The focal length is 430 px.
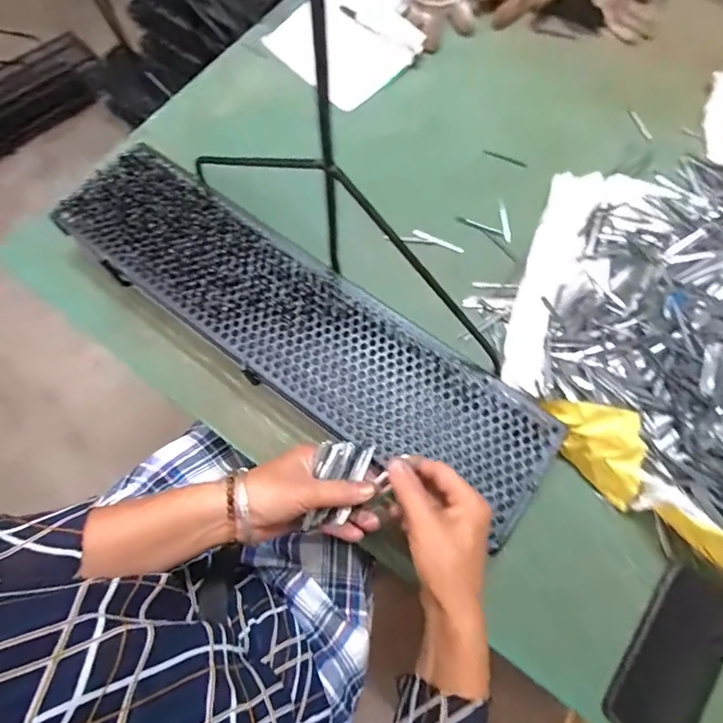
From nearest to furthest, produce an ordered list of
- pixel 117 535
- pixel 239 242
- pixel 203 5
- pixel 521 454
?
pixel 117 535, pixel 521 454, pixel 239 242, pixel 203 5

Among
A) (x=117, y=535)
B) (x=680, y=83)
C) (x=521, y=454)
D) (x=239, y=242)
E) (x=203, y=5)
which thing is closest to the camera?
(x=117, y=535)

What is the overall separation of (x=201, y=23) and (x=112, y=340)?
1.043 meters

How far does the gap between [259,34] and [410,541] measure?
0.802 m

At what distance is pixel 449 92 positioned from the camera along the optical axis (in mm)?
680

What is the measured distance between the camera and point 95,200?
0.498m

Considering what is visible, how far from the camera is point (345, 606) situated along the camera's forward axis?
1.523 ft

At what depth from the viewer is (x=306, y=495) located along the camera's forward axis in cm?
34.9

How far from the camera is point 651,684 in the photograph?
446 mm

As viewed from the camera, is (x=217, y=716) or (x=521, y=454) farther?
(x=521, y=454)

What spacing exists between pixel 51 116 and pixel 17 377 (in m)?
0.876

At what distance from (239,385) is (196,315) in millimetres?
101

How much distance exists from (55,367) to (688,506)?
1379 mm

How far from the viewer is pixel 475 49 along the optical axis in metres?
0.703

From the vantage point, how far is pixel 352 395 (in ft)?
1.456

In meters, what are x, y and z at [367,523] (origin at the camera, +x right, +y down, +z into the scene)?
(0.005, 0.139, 0.373)

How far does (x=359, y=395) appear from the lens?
1.460ft

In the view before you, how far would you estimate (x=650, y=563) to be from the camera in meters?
0.449

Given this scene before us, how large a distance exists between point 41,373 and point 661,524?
4.559 ft

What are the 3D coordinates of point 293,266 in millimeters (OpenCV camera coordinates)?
(-76, -107, 486)

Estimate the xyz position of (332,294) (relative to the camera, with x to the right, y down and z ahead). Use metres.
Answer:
(-0.032, -0.073, 0.478)

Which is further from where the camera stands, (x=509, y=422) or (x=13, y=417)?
(x=13, y=417)
